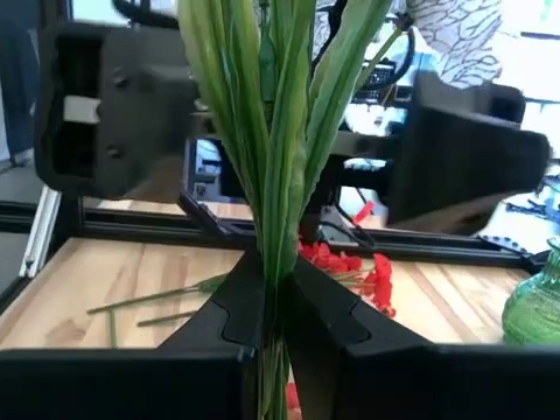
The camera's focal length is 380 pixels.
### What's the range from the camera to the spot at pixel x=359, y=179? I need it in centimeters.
It's roughly 16.6 centimeters from the lens.

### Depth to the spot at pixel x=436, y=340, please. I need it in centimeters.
Roughly 45.2 centimeters.

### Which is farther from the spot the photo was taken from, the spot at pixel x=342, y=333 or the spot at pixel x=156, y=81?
The spot at pixel x=156, y=81 is further away.

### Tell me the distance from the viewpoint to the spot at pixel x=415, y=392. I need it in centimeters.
About 4.3 centimeters.

